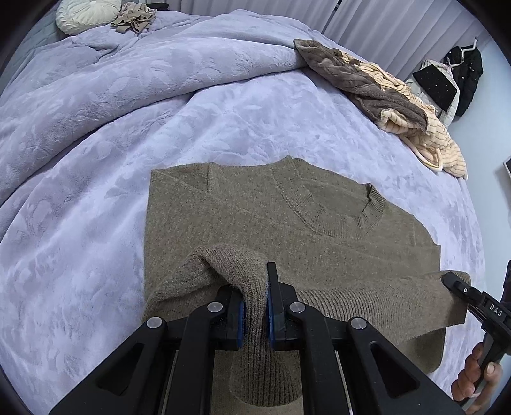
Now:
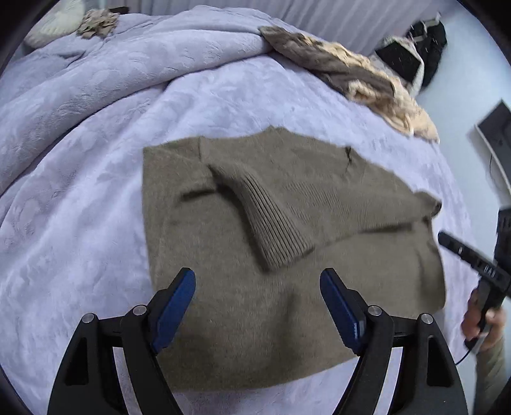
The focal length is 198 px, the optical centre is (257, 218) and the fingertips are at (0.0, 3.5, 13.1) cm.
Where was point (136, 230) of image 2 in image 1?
[136, 251]
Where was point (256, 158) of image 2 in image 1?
[267, 192]
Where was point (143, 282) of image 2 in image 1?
[138, 301]
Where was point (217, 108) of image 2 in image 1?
[235, 130]
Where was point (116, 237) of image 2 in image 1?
[118, 254]
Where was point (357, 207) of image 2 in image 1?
[366, 254]
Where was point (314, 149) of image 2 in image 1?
[332, 186]
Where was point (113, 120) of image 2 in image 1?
[130, 130]
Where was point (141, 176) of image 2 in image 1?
[147, 198]
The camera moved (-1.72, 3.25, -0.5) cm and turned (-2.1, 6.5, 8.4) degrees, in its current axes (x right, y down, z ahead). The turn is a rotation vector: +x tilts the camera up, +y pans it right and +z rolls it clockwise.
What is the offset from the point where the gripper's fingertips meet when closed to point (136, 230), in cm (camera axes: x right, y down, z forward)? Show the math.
Match in image 1: (136, 251)
Lens distortion: too large to triangulate
Depth: about 15.2 cm
Right of the camera: about -10.8 cm
Down from the camera: about 1.1 cm
From the fingertips = (right, down, depth) - fingertips = (-10.8, 1.1, 15.2) - (0.0, 3.5, 13.1) = (-10.8, -2.4, 2.1) cm
Between the fingers? no
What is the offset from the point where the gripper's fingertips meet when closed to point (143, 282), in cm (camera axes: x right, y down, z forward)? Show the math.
Match in image 1: (138, 301)
Lens distortion: too large to triangulate
Depth: about 13.7 cm
Right of the camera: about -9.3 cm
Down from the camera: about 5.3 cm
From the fingertips = (right, down, depth) - fingertips = (-9.3, 5.3, 13.7) - (0.0, 3.5, 13.1) = (-9.3, 1.8, 0.6) cm
Between the fingers? no
